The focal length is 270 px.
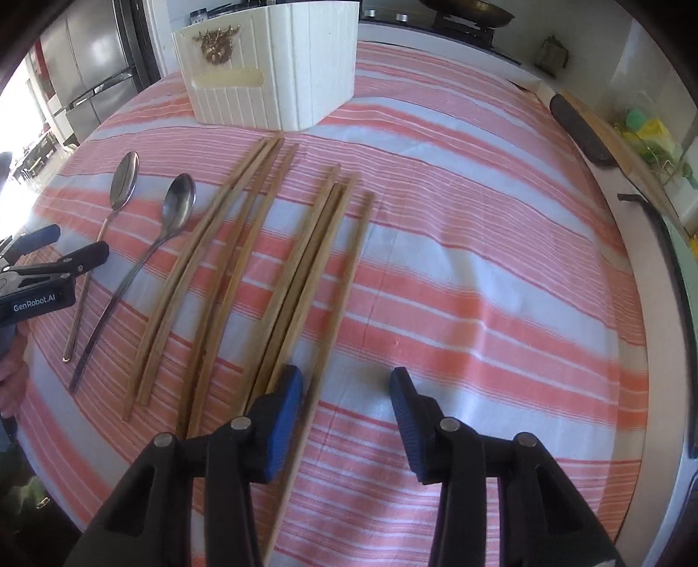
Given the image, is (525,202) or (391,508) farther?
(525,202)

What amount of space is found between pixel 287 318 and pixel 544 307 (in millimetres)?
164

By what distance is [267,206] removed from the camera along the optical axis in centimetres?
16.6

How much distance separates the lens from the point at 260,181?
0.176 m

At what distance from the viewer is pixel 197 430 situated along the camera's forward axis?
4.29 inches

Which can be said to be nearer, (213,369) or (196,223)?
(213,369)

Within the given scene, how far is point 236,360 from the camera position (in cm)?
12.6

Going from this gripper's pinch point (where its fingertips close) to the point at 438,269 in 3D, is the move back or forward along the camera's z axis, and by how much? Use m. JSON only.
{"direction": "forward", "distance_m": 0.021}

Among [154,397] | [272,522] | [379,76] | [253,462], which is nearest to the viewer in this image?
[253,462]

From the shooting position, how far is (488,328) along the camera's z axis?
137 mm

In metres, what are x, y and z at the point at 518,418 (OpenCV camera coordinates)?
(0.098, 0.065, 0.117)

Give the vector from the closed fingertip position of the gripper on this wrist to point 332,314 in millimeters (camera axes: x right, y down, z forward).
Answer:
(-7, -30, 9)

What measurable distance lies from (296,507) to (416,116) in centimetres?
33.1

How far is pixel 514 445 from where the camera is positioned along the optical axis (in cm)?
6.0

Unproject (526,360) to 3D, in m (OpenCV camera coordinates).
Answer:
(0.108, 0.035, 0.130)

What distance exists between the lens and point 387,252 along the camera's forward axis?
0.155 m

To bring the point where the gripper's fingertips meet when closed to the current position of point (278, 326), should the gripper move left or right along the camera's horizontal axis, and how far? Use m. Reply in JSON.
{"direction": "left", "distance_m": 0.035}

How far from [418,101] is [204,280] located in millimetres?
296

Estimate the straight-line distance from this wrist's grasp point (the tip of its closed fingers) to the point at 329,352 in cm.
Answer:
1.4

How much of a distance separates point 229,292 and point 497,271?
0.538ft

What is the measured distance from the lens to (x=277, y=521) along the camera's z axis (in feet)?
0.304

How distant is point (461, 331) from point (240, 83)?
26.2 centimetres

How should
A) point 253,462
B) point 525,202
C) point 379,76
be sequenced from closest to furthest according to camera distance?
1. point 253,462
2. point 525,202
3. point 379,76

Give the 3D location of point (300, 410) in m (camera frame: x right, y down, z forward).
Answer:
(-0.020, 0.051, 0.117)

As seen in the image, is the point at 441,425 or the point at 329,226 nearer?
the point at 441,425

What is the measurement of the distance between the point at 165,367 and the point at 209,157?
7.10 inches

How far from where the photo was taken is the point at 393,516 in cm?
9.6
